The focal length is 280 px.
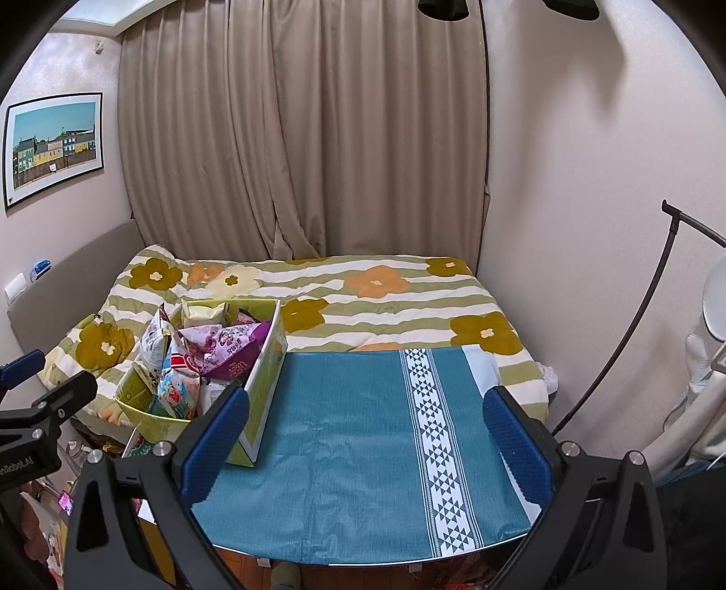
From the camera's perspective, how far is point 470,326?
0.956 metres

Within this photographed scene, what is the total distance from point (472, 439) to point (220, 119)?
1.730 meters

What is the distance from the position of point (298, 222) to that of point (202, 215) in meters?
0.619

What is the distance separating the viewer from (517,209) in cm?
111.8

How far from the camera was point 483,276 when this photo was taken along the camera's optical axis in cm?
151.1

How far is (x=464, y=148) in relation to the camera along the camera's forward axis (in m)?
1.298

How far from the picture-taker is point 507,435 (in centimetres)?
9.5

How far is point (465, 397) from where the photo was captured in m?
0.488

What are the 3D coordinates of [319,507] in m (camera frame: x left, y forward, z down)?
(0.064, 0.325, 0.280)

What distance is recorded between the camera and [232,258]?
1.567m

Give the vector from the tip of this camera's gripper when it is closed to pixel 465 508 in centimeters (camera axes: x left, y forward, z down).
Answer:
(-14.4, 18.0, 24.7)

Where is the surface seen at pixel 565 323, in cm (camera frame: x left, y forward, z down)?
(-72.7, 82.2, 4.5)

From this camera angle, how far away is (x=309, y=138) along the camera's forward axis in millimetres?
1228

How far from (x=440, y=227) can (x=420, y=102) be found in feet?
2.426

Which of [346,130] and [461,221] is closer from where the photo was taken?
[346,130]

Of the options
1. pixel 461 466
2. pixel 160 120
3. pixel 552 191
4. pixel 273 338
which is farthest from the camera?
pixel 160 120

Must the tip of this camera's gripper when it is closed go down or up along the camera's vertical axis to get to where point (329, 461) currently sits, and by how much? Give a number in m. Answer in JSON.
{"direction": "down", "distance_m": 0.199}

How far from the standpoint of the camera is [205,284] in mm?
1228

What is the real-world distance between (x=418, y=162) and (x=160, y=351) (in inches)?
56.75

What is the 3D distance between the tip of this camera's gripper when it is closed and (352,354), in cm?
46.8

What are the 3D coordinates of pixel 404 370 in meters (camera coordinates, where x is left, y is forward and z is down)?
(-0.082, 0.556, 0.120)

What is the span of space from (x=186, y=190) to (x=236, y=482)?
161.9 cm

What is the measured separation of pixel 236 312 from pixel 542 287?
3.554 ft

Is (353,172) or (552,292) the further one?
(353,172)

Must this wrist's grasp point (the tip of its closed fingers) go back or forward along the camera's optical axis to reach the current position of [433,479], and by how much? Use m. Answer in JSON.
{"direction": "forward", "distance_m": 0.228}

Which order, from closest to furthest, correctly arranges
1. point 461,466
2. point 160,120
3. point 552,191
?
1. point 461,466
2. point 552,191
3. point 160,120

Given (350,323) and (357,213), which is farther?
(357,213)
